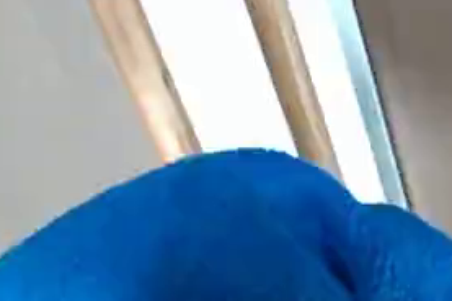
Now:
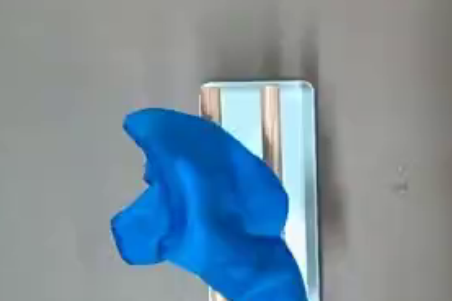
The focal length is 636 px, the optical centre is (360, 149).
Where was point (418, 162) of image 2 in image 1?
out of view
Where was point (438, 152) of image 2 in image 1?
out of view
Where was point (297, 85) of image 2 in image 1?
out of view
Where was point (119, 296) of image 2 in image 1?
out of view
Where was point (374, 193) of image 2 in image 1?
out of view
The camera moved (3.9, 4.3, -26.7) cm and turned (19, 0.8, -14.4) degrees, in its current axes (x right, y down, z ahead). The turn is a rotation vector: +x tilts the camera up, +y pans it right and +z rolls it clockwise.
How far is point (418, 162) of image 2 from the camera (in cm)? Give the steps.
Same point in image 1: out of view, so can't triangulate
Depth: about 59.9 cm
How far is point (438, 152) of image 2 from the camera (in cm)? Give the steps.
Same point in image 1: out of view, so can't triangulate
Depth: about 59.8 cm
